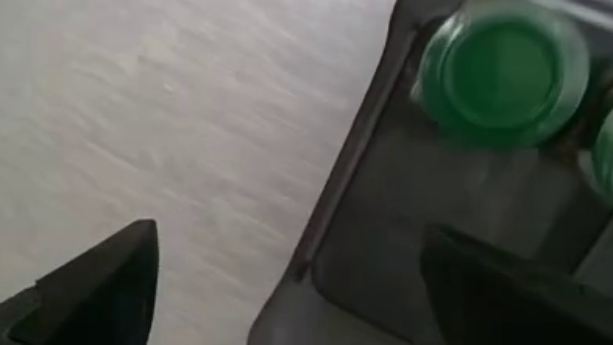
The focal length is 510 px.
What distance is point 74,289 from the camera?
0.069m

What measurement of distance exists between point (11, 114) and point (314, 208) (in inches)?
9.02

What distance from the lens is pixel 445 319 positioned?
0.100 meters

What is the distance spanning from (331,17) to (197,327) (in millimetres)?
216

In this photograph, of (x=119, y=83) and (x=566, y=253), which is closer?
(x=566, y=253)

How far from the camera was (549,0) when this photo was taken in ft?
0.801

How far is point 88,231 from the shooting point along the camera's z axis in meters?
0.343

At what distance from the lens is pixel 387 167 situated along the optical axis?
27.9 centimetres

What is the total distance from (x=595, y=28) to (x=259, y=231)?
200 mm

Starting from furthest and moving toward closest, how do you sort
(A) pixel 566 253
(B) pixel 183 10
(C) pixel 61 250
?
(C) pixel 61 250, (B) pixel 183 10, (A) pixel 566 253

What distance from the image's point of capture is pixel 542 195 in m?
0.263

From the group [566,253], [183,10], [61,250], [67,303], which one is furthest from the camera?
[61,250]

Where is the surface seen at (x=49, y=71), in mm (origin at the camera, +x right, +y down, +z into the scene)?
(-176, -69, 324)

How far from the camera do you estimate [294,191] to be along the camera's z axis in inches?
11.69

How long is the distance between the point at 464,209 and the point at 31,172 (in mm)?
290

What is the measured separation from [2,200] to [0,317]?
1.169ft

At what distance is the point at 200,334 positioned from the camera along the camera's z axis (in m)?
0.337

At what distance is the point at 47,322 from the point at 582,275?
0.261 metres

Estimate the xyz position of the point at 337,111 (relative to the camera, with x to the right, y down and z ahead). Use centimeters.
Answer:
(1.6, -3.4, 28.0)

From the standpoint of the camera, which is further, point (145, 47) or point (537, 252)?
point (145, 47)

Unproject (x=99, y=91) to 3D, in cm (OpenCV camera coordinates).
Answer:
(-13.7, -5.3, 31.7)

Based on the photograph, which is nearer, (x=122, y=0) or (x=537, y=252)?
(x=537, y=252)

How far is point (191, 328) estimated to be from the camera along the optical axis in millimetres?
338
